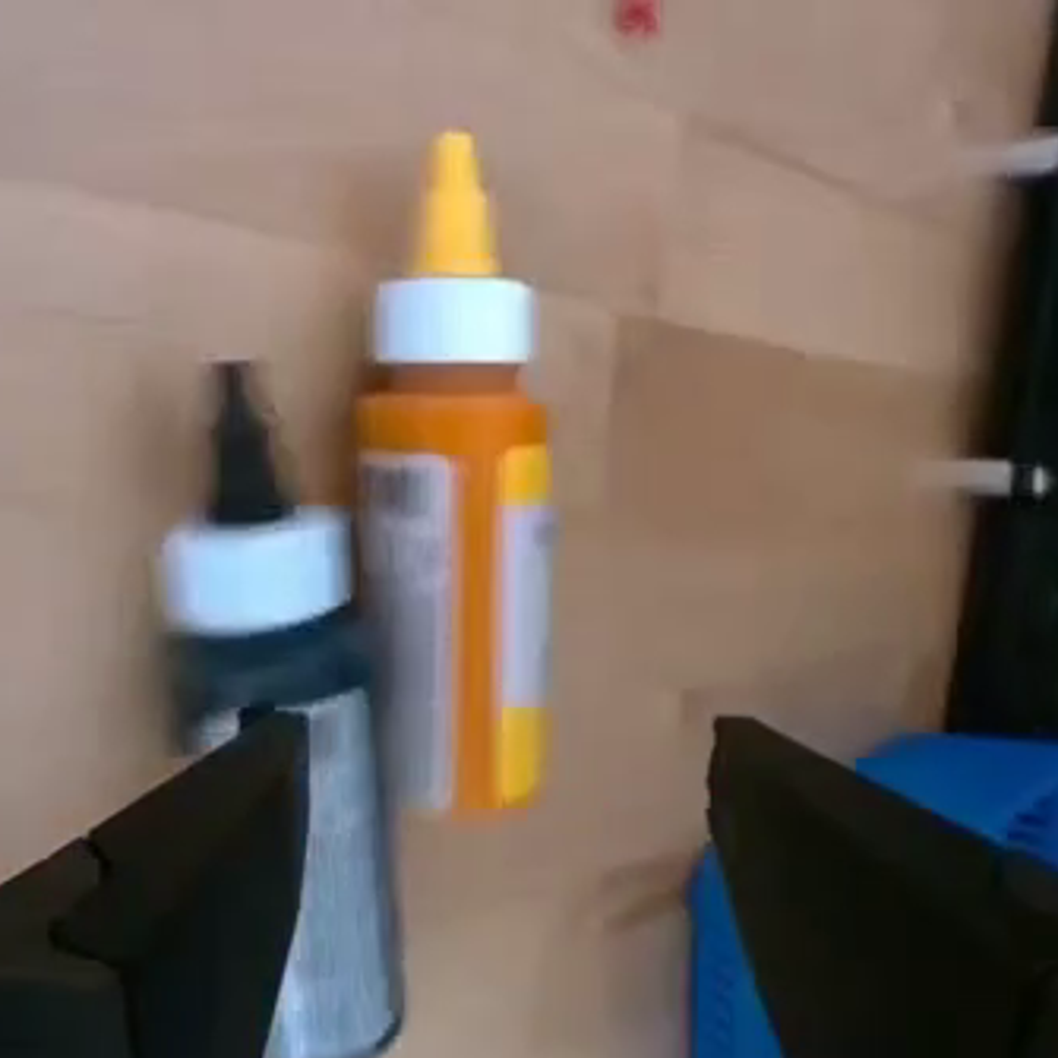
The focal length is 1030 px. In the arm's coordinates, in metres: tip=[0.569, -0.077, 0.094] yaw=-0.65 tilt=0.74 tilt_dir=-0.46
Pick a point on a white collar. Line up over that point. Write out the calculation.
White collar: pixel (257, 576)
Where the gripper would land: (173, 629)
Error right in the picture ≈ 0.010 m
Error up in the picture ≈ 0.008 m
Picture right, in the arm's axes = (cos(yaw), sin(yaw)) = (cos(-0.65), sin(-0.65)) = (0.796, -0.605)
Picture up, in the arm's axes = (-sin(yaw), cos(yaw)) = (0.605, 0.796)
Move = error right × picture right + error up × picture up = 0.010 × (0.796, -0.605) + 0.008 × (0.605, 0.796) = (0.013, 0.000) m
New position = tip + move = (0.569, -0.077) + (0.013, 0.000) = (0.582, -0.077) m
Length of the move = √(0.013² + 0.000²) = 0.013 m
Lined up before the move (within 0.02 m)? 0.013 < 0.02, so yes
